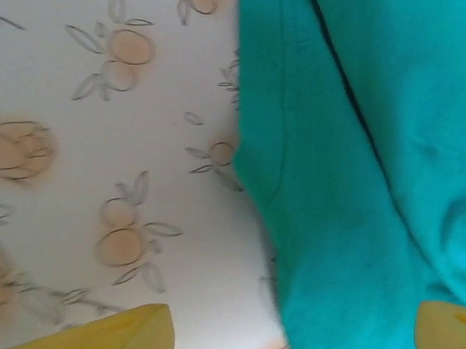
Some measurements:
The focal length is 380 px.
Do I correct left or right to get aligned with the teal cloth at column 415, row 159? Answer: Right, that's it.
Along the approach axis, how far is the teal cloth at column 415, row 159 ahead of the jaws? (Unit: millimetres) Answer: 62mm from the fingertips.
